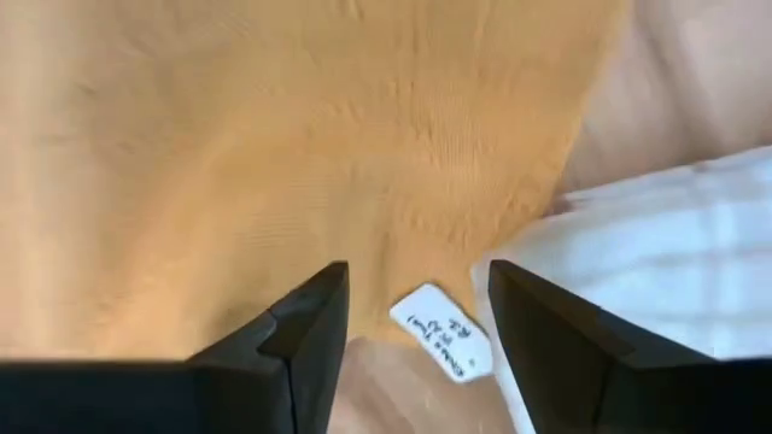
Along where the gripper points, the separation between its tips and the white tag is 6 cm.
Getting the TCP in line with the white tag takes 1 cm to the right and 5 cm down.
